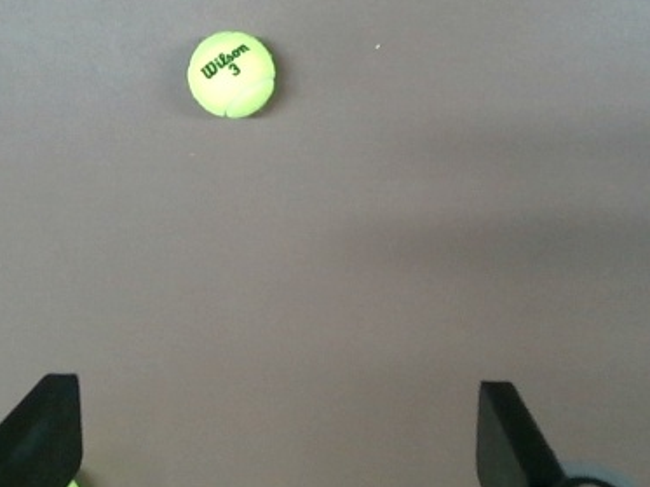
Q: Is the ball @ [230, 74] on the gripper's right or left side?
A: Left
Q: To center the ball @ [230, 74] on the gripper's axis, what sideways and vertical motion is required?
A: 6.0 cm to the left, 9.8 cm up
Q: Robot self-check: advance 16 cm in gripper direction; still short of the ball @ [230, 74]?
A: Yes
